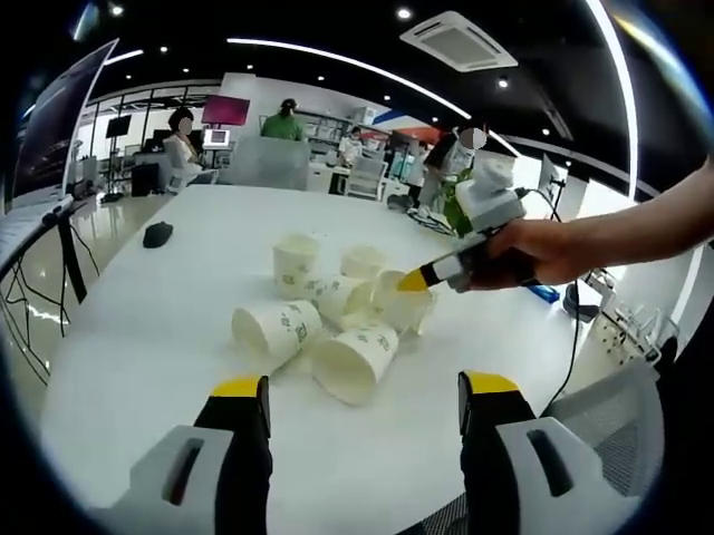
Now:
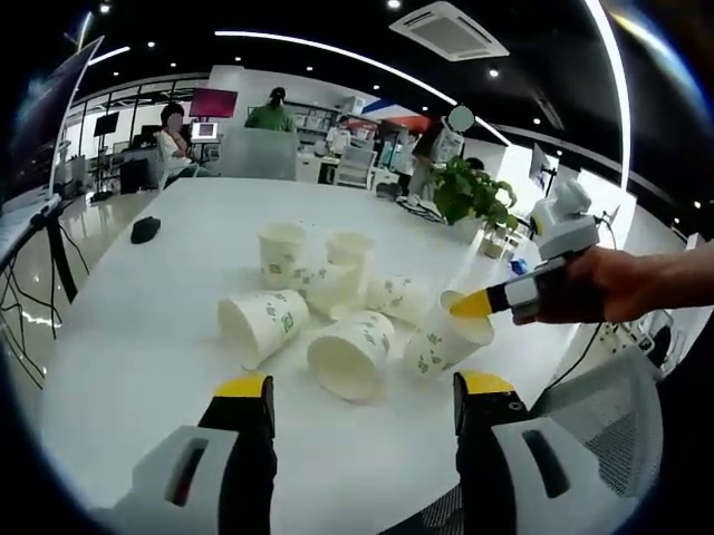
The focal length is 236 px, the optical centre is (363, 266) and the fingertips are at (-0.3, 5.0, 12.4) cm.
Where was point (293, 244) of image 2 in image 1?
[307, 256]
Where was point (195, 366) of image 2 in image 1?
[206, 373]
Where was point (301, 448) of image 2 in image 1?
[305, 453]
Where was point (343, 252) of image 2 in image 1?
[355, 265]
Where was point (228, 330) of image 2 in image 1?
[241, 339]
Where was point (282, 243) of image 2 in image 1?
[296, 255]
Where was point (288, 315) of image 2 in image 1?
[302, 326]
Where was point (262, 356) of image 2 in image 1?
[275, 365]
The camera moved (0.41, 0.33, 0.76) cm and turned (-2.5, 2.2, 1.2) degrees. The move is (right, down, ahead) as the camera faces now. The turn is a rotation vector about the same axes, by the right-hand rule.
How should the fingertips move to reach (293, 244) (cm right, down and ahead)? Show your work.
Match in image 1: (307, 256)
Lens distortion: small
Without the rotation = (307, 256) rotated by (2.5, -2.2, -1.2) degrees = (297, 247)
Parallax in x = 297 - 293 = 4 px, too small to triangulate
Estimated depth ≈ 30.3 cm
Right of the camera ≈ -9.2 cm
Down from the camera ≈ -2.8 cm
From the fingertips = (right, down, depth) - fingertips = (-9.2, -2.8, 30.3) - (-0.3, 5.0, 12.4) = (-8.9, -7.8, 17.9) cm
Would closing now pinch that exact spot? no
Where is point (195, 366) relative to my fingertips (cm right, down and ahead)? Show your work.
Match in image 1: (206, 373)
Lens distortion: too large to triangulate
Estimated depth ≈ 18.6 cm
Right of the camera ≈ -17.7 cm
Down from the camera ≈ 10.6 cm
From the fingertips = (right, down, depth) - fingertips = (-17.7, 10.6, 18.6) - (-0.3, 5.0, 12.4) = (-17.4, 5.6, 6.2) cm
Would closing now pinch that exact spot? no
